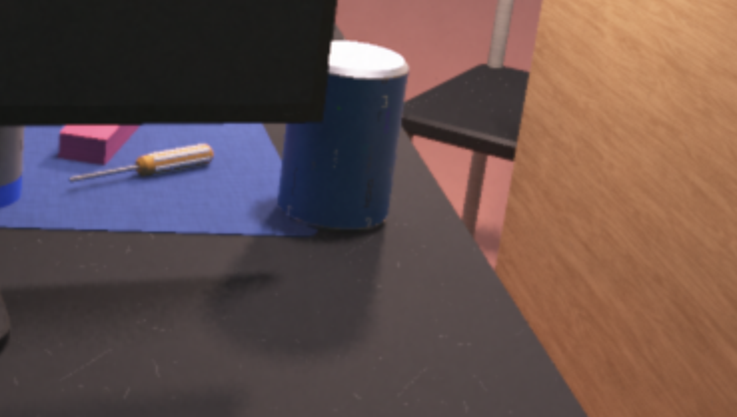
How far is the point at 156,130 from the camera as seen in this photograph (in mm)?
953

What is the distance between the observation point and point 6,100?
2.084 ft

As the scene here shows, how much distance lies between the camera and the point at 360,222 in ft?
2.658

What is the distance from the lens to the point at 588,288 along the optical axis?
149.9 centimetres

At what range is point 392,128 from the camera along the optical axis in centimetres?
79.9

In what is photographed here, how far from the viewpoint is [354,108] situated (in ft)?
2.551

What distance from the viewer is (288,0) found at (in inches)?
26.76

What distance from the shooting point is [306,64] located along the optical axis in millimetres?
699
